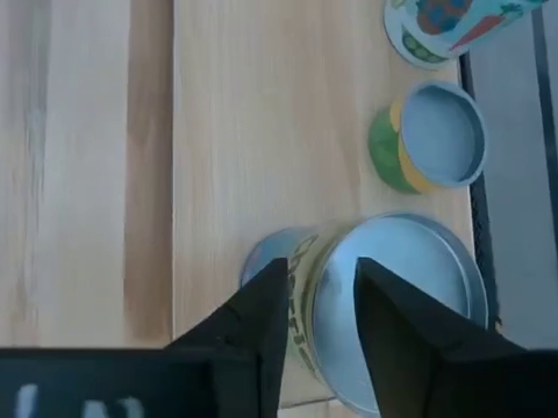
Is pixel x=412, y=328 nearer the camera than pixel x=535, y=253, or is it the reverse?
Pixel x=412, y=328
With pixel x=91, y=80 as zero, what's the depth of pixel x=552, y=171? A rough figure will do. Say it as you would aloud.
One hundred thirty-three centimetres
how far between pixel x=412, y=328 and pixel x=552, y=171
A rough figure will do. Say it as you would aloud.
One hundred eighty-nine centimetres
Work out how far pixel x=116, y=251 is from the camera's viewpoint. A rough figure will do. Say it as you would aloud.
Twenty-two centimetres
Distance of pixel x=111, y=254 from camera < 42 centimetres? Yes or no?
Yes
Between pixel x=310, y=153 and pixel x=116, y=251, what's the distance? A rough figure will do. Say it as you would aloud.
Thirteen centimetres
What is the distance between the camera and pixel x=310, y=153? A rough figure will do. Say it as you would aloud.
Twenty-one centimetres
